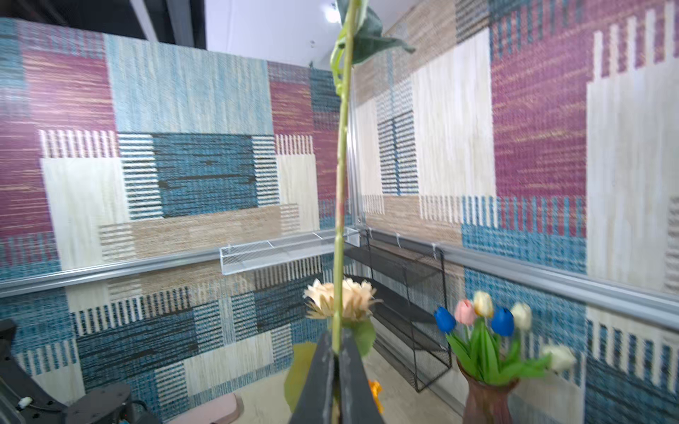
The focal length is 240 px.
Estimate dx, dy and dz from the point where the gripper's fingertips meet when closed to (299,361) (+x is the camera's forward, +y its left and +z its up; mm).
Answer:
(154, 37, -98)

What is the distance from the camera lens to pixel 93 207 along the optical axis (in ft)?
1.927

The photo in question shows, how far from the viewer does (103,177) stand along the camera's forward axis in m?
0.592

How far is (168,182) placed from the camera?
2.151 ft

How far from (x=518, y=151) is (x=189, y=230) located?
81.3cm

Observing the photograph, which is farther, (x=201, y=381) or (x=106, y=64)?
(x=201, y=381)

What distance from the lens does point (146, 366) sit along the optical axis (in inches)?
25.98

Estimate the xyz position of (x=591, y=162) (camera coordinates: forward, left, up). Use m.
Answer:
(0.358, -0.384, 0.066)

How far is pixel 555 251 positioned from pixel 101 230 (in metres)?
0.988

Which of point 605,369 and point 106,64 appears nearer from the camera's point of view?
point 605,369

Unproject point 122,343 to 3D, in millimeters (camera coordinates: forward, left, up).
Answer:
(632, 566, -334)

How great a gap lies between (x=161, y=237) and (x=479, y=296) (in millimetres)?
785

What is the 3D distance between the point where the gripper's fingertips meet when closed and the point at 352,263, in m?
0.867

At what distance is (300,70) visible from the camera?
808 mm

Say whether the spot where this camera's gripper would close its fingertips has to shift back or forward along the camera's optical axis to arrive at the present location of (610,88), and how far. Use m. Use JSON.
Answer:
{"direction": "forward", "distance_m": 0.235}

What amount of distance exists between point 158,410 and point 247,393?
0.249 meters

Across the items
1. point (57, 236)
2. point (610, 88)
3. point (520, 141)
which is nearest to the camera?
point (610, 88)

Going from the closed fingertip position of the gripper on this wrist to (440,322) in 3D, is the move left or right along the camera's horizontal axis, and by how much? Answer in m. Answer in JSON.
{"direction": "right", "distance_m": 0.209}

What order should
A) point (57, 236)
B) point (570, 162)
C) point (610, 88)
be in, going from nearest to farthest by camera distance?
point (610, 88)
point (570, 162)
point (57, 236)

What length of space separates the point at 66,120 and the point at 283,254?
60.5 cm

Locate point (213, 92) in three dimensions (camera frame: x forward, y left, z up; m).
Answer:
(0.690, 0.354, 0.317)

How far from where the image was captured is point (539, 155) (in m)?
0.410

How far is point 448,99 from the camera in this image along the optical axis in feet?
1.768

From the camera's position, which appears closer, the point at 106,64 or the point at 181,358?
the point at 106,64

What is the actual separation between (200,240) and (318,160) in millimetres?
447

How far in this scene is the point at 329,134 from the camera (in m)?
0.875

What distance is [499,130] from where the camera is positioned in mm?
458
